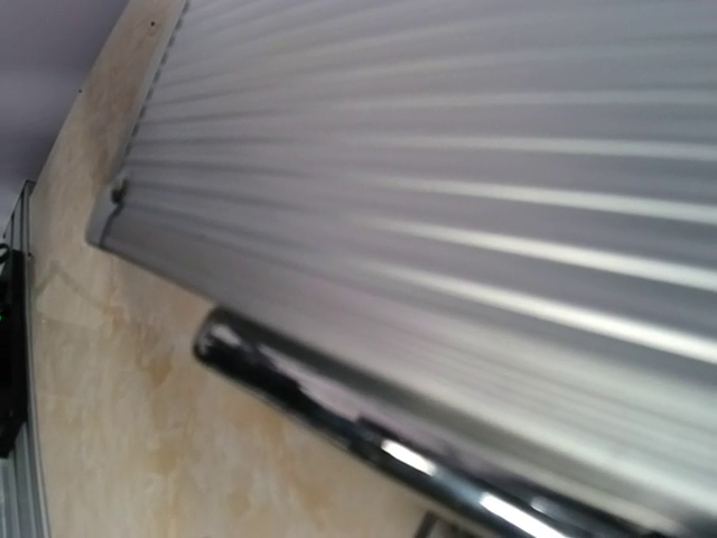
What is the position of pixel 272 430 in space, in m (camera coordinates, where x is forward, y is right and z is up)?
(0.162, -0.023, -0.047)

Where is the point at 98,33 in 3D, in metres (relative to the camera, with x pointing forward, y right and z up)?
(0.483, -0.237, 0.220)

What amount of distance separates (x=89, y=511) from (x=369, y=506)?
0.18m

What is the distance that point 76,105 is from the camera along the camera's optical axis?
483mm

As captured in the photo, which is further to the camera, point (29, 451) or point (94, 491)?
point (29, 451)

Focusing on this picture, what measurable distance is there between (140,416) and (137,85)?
234 mm

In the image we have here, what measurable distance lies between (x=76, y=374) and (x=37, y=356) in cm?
9.2

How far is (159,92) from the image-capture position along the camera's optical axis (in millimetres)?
127

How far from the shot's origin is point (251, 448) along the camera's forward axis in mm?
167

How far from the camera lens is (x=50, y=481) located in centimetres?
28.4

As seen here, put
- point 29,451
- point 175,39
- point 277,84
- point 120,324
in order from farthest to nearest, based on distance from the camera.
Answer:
point 29,451 > point 120,324 > point 175,39 > point 277,84

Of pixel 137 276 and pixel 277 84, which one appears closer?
pixel 277 84

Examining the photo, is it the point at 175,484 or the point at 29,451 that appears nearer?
the point at 175,484

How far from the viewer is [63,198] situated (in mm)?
417

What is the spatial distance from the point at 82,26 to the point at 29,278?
0.24m

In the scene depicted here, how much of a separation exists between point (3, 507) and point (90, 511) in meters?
0.16

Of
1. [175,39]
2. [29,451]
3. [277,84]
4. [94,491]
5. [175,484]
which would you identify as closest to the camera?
[277,84]

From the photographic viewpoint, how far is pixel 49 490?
28.2cm

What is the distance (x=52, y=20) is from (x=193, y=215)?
1.604 feet

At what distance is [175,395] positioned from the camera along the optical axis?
0.21 metres

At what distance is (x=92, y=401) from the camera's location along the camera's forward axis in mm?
265

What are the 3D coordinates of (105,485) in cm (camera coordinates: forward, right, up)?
(23.2, -10.9, -9.6)

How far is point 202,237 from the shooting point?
9.0 centimetres
